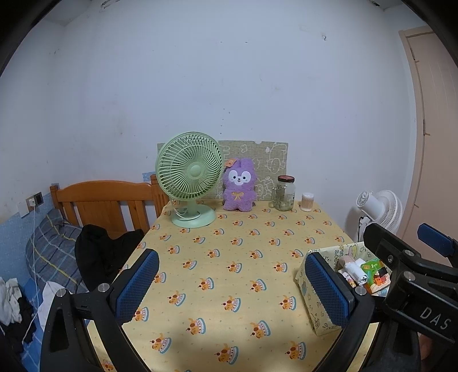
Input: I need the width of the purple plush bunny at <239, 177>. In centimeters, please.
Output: About 12 centimeters, judging by the image.
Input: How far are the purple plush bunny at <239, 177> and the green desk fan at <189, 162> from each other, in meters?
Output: Around 0.27 meters, point to point.
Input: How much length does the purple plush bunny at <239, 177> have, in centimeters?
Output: I'd guess 21 centimeters.
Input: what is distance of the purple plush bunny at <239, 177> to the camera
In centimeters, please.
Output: Around 71 centimeters.
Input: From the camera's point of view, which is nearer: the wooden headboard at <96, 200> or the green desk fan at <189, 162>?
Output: The green desk fan is closest.
